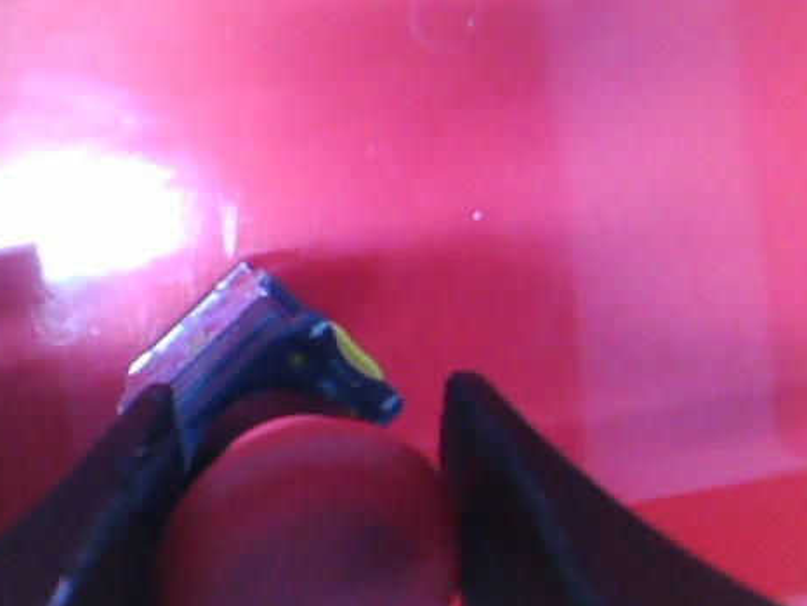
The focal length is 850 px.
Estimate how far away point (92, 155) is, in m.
0.171
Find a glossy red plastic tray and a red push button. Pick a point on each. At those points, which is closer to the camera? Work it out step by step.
Glossy red plastic tray: at (363, 44), depth ≈ 17.4 cm
Red push button: at (314, 526), depth ≈ 9.5 cm
Compare the depths: 9.5 < 17.4
Answer: red push button
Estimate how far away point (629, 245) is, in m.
0.182
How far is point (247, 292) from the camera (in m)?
0.151
